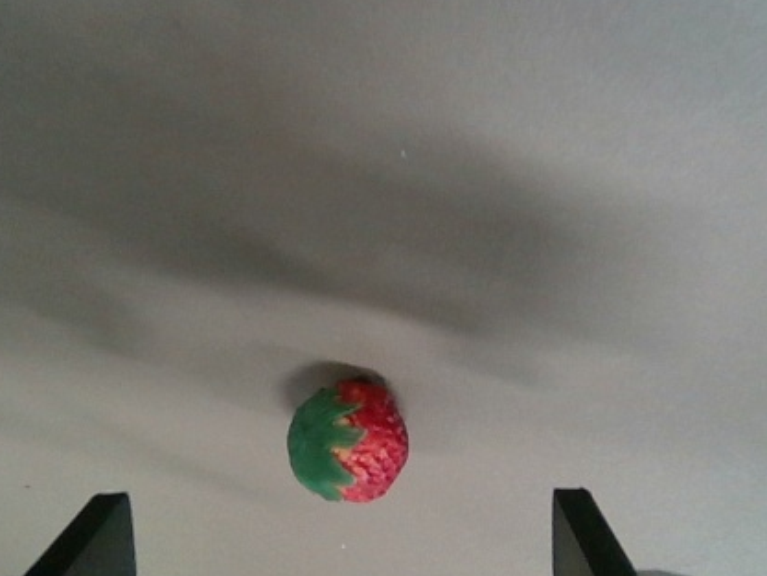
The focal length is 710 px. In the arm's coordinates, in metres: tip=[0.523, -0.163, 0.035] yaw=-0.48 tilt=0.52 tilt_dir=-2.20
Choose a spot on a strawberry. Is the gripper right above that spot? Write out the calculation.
Strawberry: at (346, 433)
Going straight down, the gripper lands at: (363, 366)
Offset right in the picture ~ -0.003 m
Offset up in the picture ~ -0.008 m
Picture right, in the arm's axes = (cos(yaw), sin(yaw)) = (cos(-0.48), sin(-0.48)) = (0.887, -0.462)
Picture up, in the arm's axes = (-sin(yaw), cos(yaw)) = (0.462, 0.887)
Move = offset right * picture right + offset up * picture up = -0.003 * (0.887, -0.462) + (-0.008) * (0.462, 0.887) = (-0.006, -0.006) m
Goal = tip + move = (0.523, -0.163) + (-0.006, -0.006) = (0.517, -0.169) m
Distance to move = sqrt((-0.006)**2 + (-0.006)**2) = 0.008 m
Lined up (within 0.02 m)? 0.008 < 0.02, so yes
